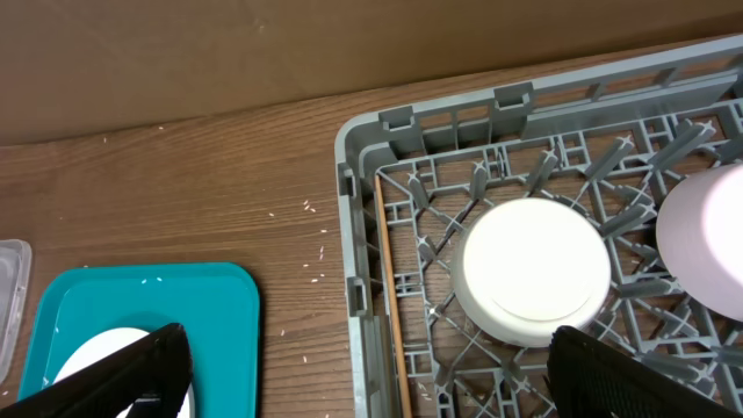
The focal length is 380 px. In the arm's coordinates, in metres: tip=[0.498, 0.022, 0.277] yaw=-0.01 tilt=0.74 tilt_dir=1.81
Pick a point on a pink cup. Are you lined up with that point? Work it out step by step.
Pink cup: at (708, 232)
Going straight down, the gripper lands at: (435, 324)
Error right in the image ≈ 0.187 m
Error up in the image ≈ 0.060 m
Image right, in the arm's axes = (cos(yaw), sin(yaw)) = (cos(-0.01), sin(-0.01)) = (1.000, -0.010)
Image up, in the arm's axes = (-sin(yaw), cos(yaw)) = (0.010, 1.000)
Move = error right × image right + error up × image up = 0.187 × (1.000, -0.010) + 0.060 × (0.010, 1.000) = (0.188, 0.058) m
New position = tip + move = (0.498, 0.022) + (0.188, 0.058) = (0.686, 0.080) m
Length of the move = √(0.188² + 0.058²) = 0.197 m
Lined up (within 0.02 m)? 0.197 ≥ 0.02, so no
